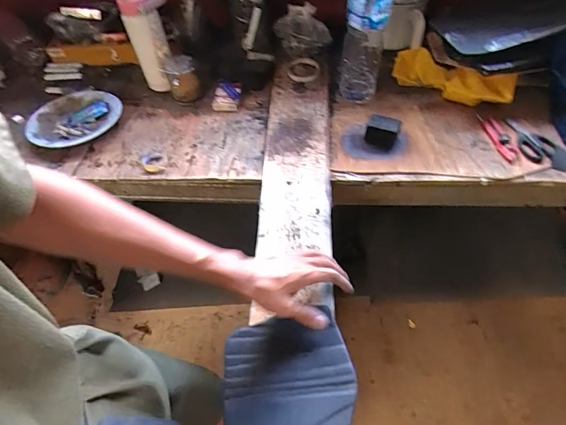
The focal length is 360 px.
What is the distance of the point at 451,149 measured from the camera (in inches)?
29.50

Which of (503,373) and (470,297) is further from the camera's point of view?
(470,297)

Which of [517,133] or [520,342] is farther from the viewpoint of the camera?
[520,342]

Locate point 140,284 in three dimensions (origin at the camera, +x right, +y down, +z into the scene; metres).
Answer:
(-0.578, 0.292, 1.485)

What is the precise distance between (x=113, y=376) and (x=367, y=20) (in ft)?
2.412

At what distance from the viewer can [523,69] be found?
0.793 metres

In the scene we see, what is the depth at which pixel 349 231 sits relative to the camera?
1.417m

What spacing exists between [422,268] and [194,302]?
945 mm

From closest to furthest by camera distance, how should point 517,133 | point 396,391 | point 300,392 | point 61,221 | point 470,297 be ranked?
point 61,221 → point 300,392 → point 517,133 → point 396,391 → point 470,297

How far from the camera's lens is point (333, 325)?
1.637ft

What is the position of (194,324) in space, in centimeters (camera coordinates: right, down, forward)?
(-35.1, 44.8, 144.8)

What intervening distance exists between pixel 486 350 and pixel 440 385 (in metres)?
0.246

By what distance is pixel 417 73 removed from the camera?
88.6 centimetres

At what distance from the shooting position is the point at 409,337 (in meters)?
1.348

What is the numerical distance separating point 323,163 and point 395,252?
854mm

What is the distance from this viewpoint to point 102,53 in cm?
102.6

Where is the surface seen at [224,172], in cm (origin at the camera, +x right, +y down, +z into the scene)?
(-11.7, -8.1, 72.9)

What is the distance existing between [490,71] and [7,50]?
126.4cm

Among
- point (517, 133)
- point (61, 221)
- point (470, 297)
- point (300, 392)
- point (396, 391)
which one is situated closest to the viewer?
point (61, 221)

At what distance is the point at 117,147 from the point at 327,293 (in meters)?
0.568

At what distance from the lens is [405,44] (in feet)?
3.095

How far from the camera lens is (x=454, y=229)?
1.423 metres

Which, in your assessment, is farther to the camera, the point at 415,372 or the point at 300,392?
the point at 415,372
